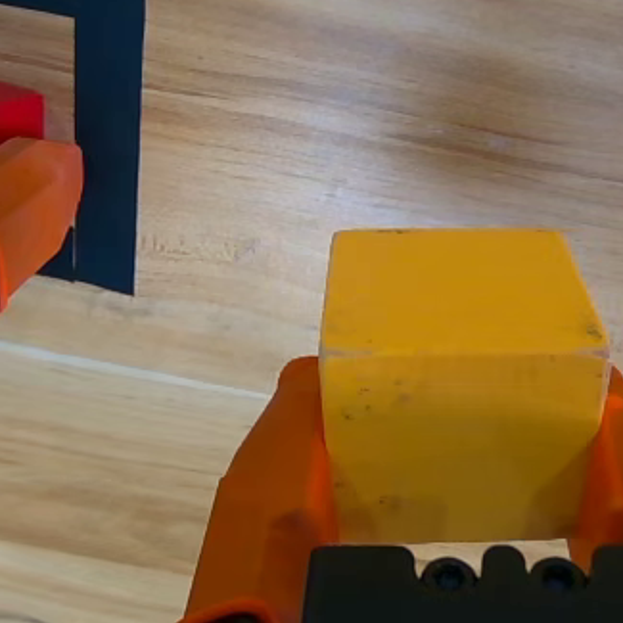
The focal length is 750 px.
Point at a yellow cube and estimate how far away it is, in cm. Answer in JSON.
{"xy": [462, 338], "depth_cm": 11.3}
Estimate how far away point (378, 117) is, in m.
0.218
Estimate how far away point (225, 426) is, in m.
0.269
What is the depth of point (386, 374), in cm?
11.1
